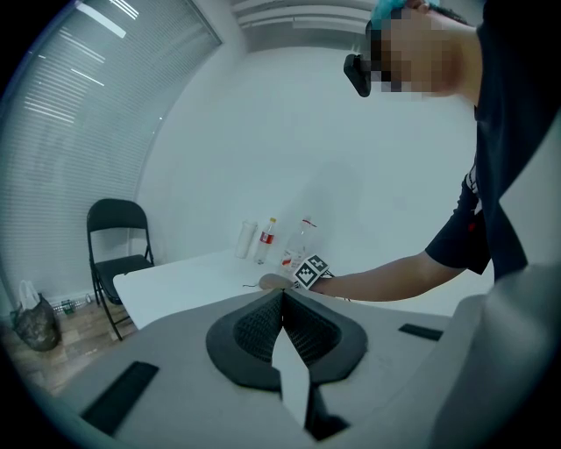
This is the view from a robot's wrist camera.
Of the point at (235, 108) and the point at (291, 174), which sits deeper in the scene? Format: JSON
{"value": "point at (235, 108)"}
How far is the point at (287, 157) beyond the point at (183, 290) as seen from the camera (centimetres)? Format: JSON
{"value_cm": 38.1}
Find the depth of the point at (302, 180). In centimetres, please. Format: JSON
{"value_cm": 65.0}
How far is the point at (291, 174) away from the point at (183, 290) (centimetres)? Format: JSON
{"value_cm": 66.1}
